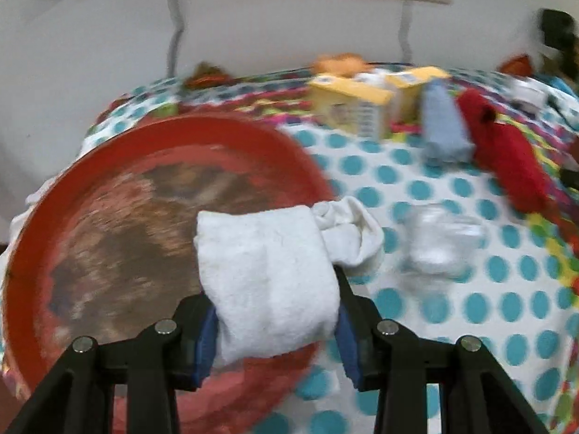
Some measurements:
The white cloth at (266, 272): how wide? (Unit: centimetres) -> 4.5
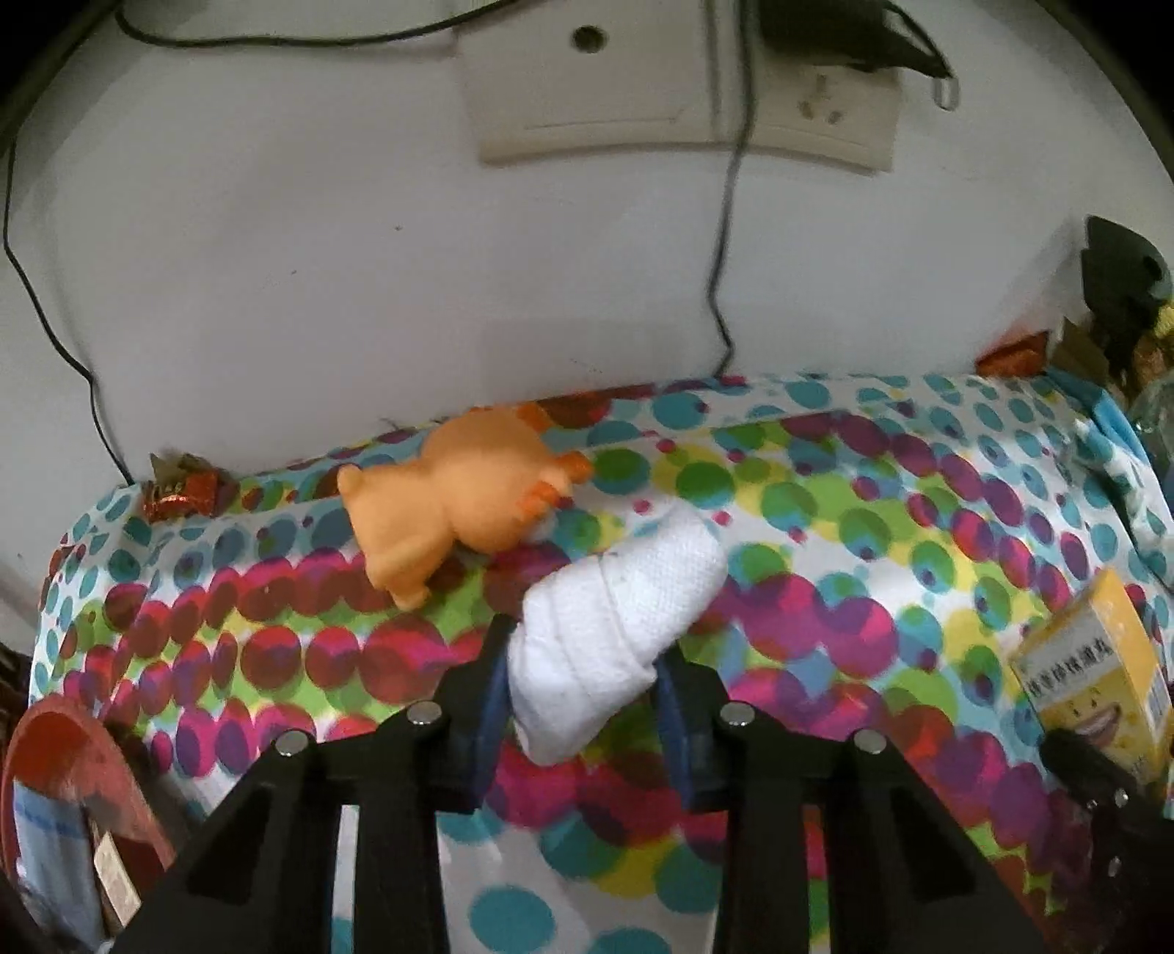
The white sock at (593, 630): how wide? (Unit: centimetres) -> 3.4
